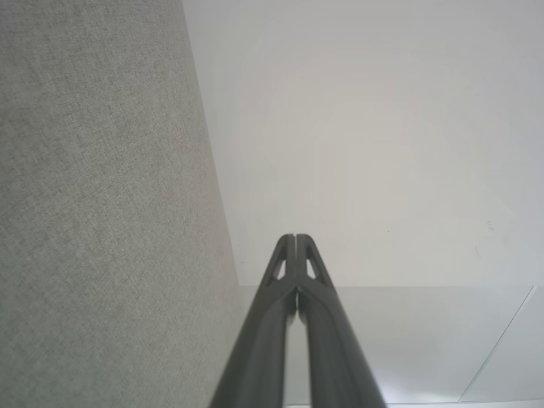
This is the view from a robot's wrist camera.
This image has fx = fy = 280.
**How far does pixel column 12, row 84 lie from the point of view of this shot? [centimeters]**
13.3

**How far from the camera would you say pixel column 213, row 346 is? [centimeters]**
40.5

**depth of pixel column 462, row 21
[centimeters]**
39.4

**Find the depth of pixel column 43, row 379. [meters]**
0.155

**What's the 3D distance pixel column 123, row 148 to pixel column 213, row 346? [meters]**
0.312

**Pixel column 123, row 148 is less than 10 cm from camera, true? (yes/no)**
no

